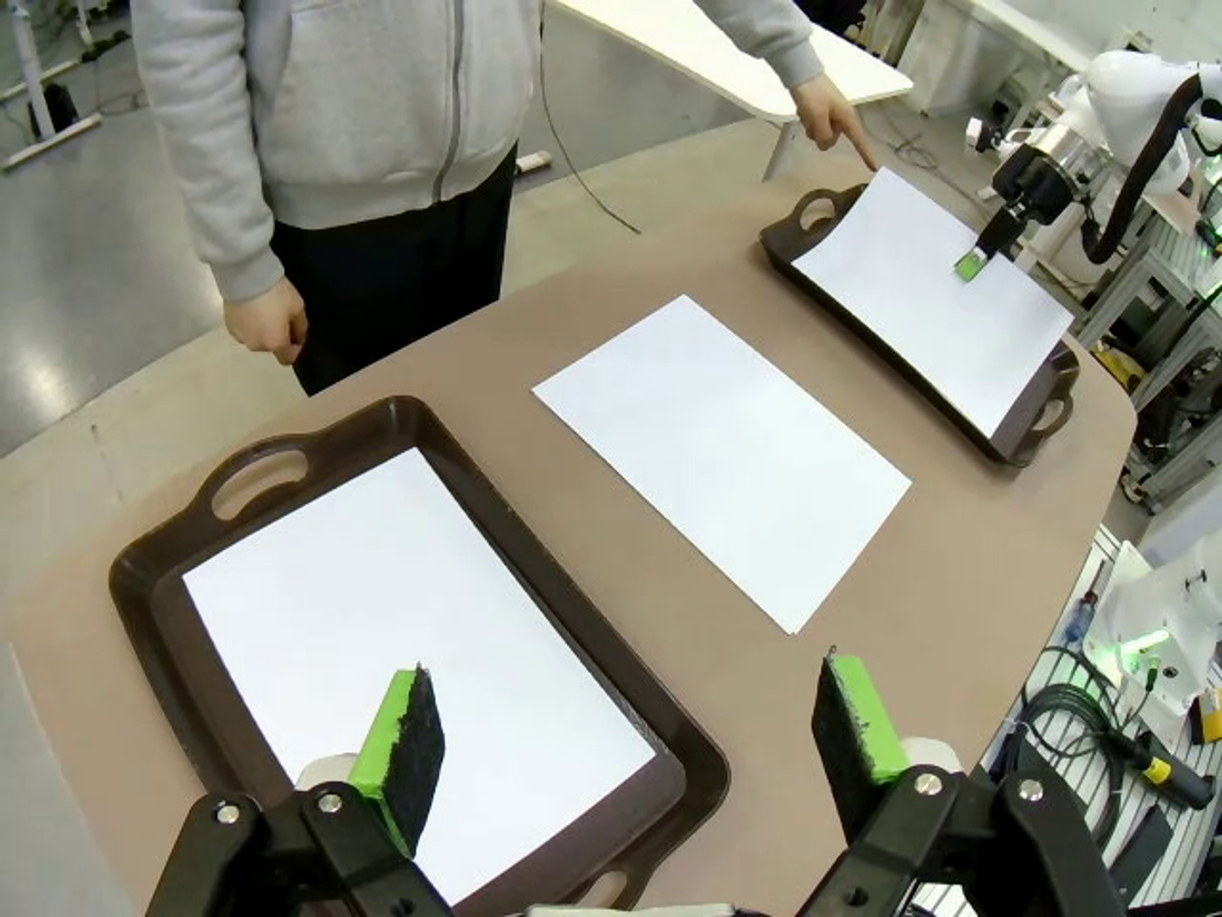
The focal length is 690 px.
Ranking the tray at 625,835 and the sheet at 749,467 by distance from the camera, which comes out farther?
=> The sheet.
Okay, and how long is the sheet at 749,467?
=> 11.7 inches.
